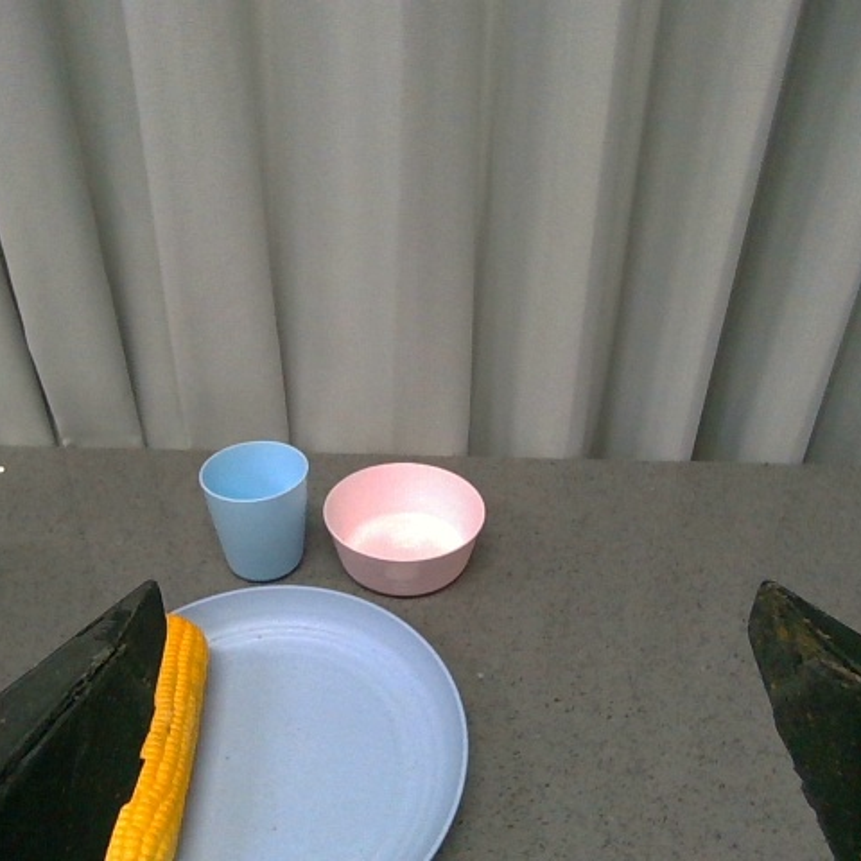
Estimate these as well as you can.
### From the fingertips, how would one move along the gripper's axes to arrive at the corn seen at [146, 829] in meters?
Left 0.117 meters, down 0.244 meters and forward 0.113 meters

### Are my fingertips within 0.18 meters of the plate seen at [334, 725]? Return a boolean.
False

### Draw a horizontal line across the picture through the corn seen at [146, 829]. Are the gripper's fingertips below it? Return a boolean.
False

